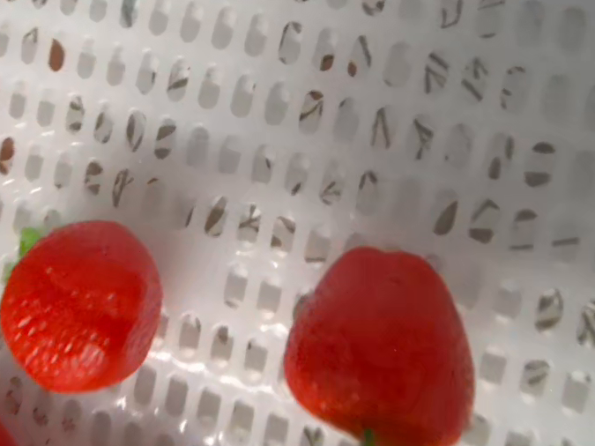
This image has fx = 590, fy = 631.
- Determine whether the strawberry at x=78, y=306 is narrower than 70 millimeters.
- yes
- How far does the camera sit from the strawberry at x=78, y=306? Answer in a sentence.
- Looking through the camera, the strawberry at x=78, y=306 is about 139 millimeters away.
